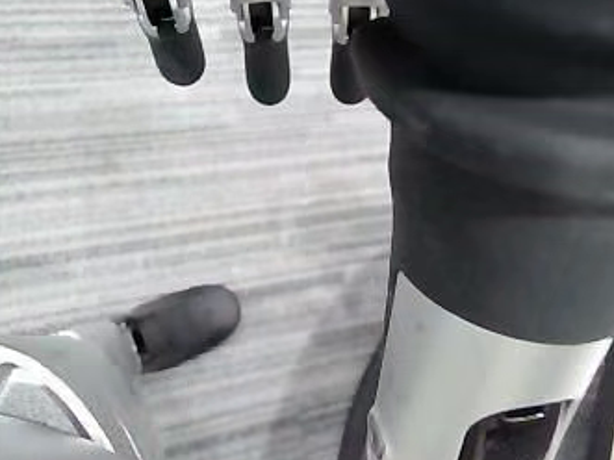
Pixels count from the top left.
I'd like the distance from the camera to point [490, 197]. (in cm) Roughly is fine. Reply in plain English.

The photo places point [490, 197] at a depth of 6 centimeters.

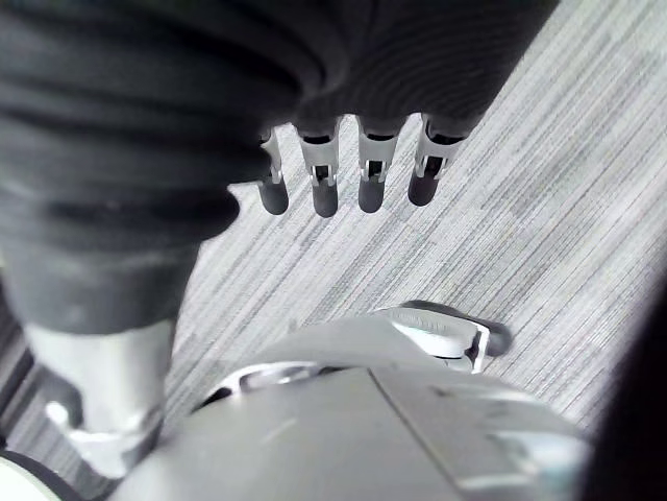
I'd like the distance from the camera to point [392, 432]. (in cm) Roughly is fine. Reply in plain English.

The photo places point [392, 432] at a depth of 9 centimeters.

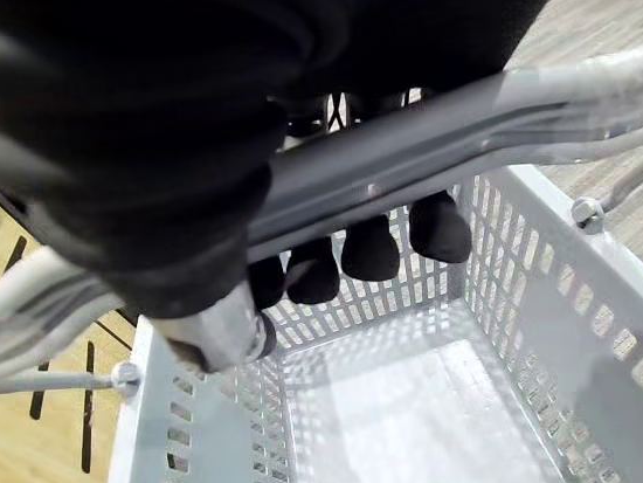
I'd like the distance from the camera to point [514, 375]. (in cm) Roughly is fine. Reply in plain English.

The photo places point [514, 375] at a depth of 31 centimeters.

